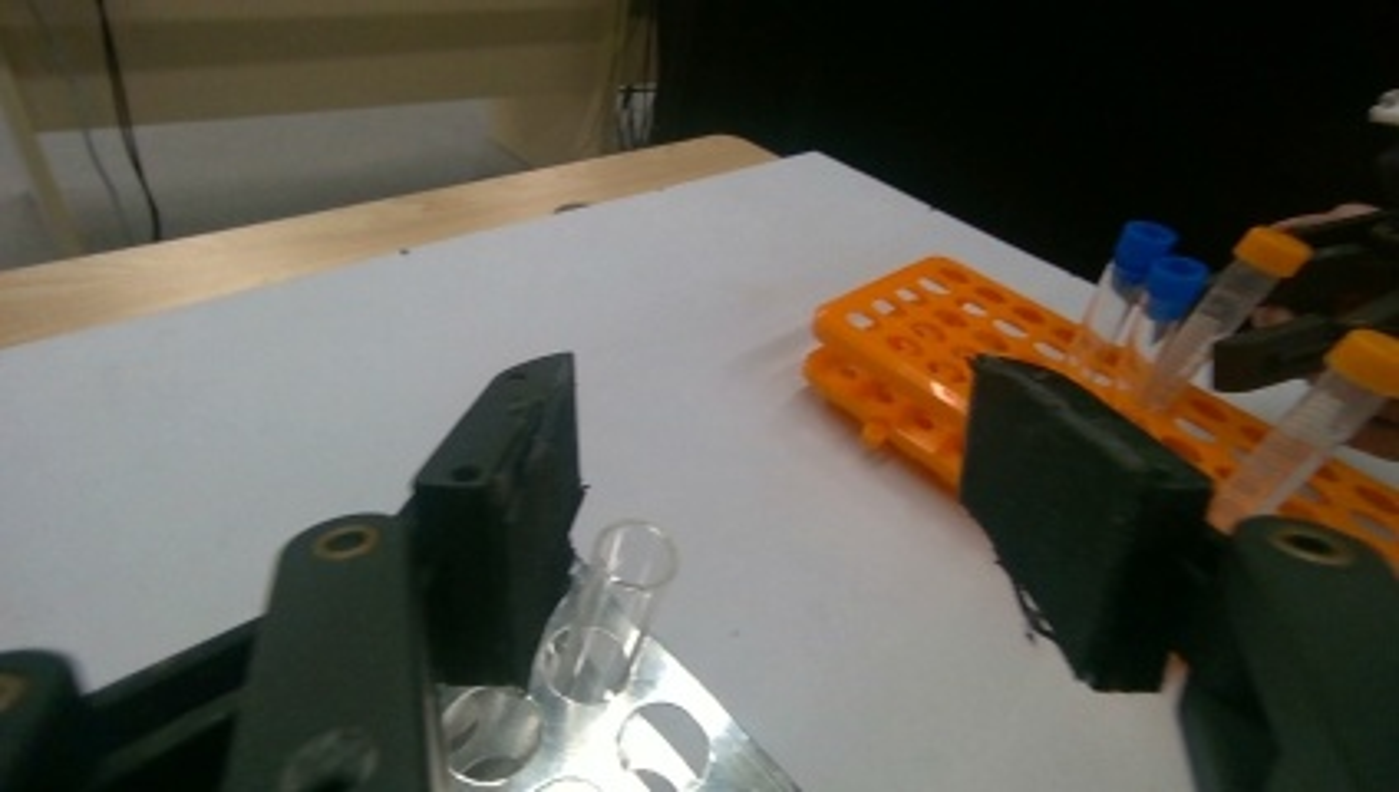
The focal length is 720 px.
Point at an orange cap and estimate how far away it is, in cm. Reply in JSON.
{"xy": [1361, 358], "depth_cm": 20.7}
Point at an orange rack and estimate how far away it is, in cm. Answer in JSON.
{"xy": [935, 315], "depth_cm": 35.1}
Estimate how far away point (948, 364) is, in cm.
31.6
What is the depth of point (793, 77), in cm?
139.0
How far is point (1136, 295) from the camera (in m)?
0.254
